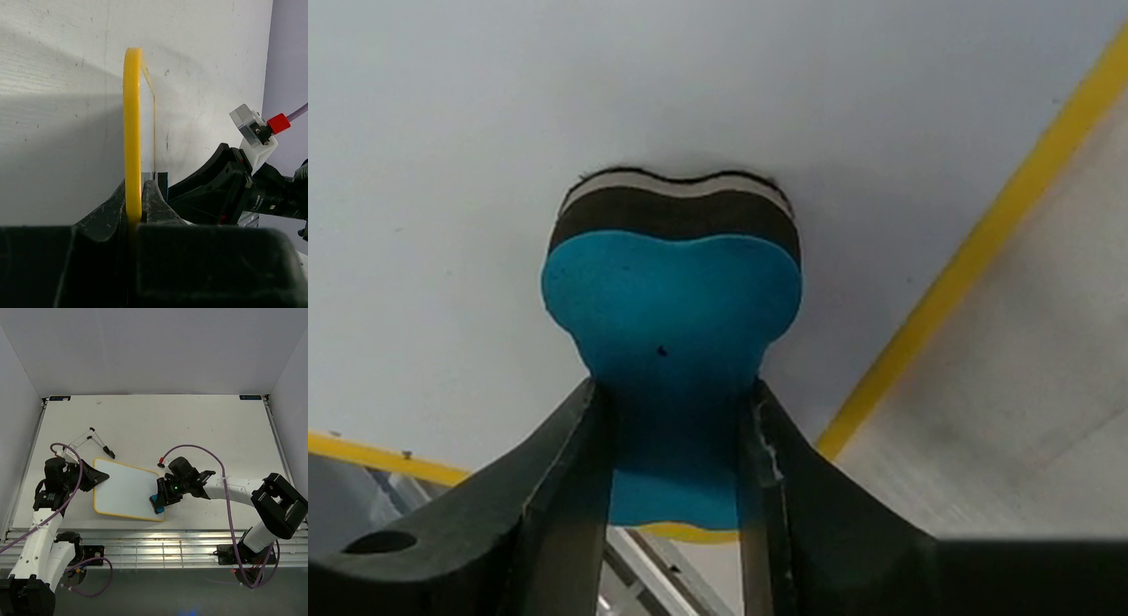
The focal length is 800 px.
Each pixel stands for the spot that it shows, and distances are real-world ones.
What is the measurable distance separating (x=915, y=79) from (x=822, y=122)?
0.016m

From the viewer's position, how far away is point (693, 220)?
0.117 metres

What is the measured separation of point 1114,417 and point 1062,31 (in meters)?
0.066

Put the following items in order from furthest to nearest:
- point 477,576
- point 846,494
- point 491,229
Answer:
point 491,229, point 846,494, point 477,576

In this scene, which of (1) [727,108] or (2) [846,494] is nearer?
(2) [846,494]

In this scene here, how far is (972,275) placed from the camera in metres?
0.143

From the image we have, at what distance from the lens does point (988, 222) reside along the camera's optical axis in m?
0.137

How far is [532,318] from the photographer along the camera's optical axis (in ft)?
0.493

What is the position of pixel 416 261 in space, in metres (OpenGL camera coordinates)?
(-0.054, 0.008, -0.142)

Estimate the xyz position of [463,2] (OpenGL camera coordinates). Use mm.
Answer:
(-37, 45, -116)

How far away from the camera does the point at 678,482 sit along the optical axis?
146 millimetres

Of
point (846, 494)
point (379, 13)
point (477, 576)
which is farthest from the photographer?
point (379, 13)

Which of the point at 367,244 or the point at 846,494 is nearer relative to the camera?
the point at 846,494

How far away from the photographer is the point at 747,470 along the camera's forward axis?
0.110 metres

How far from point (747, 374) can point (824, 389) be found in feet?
0.139

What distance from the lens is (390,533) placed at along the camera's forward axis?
0.076 metres

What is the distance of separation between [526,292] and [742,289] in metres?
0.047

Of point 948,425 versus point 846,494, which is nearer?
point 846,494

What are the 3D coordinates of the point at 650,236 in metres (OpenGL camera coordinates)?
(-0.010, 0.010, -0.114)

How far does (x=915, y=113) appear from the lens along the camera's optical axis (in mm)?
129

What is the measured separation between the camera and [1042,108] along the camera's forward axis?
0.126m

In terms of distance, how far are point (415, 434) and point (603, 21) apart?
98mm

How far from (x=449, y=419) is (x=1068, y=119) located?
130 millimetres
